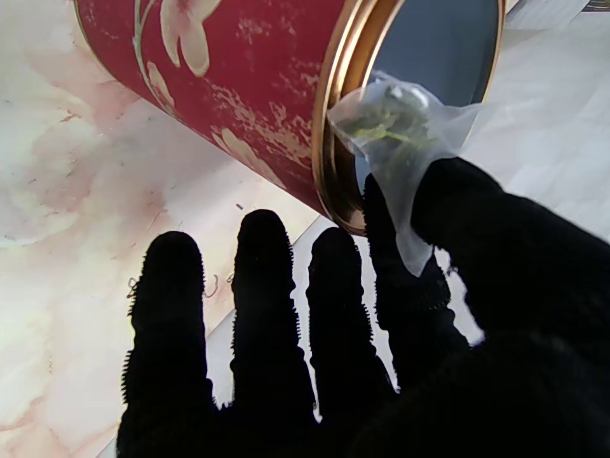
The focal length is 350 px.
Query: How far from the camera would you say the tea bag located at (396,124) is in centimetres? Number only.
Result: 9.0
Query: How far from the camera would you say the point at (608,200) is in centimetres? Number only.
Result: 30.1
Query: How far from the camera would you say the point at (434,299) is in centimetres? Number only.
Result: 10.4
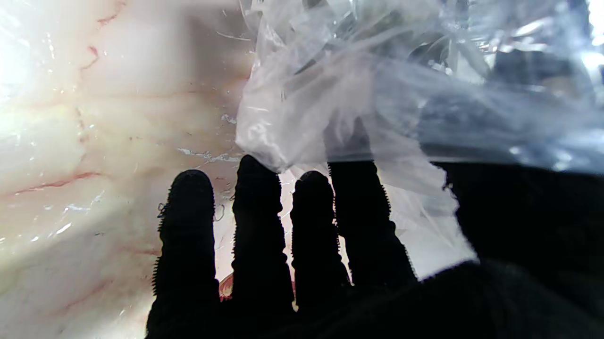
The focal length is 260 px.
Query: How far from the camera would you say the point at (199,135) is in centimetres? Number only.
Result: 22.7
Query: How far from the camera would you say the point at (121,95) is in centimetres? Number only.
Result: 17.2
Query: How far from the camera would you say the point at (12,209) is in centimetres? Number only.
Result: 12.7
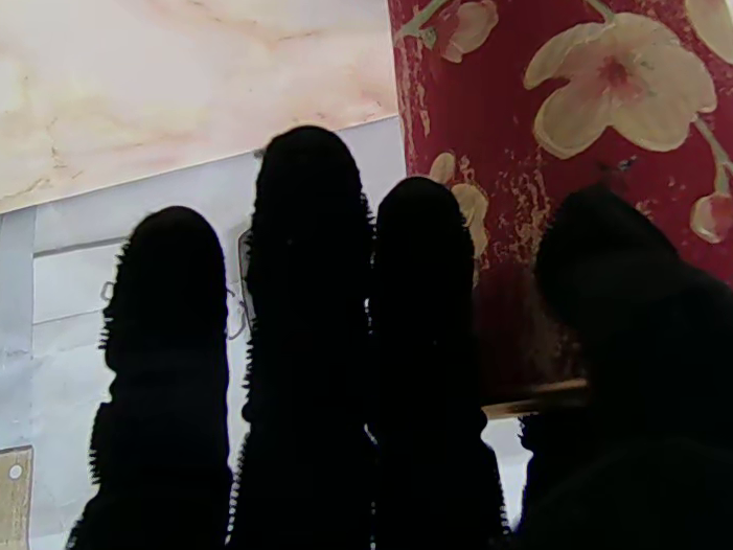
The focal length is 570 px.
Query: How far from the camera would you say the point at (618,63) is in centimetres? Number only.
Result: 11.4
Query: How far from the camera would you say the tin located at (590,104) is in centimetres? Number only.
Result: 11.3
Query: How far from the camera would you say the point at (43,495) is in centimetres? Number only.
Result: 34.8
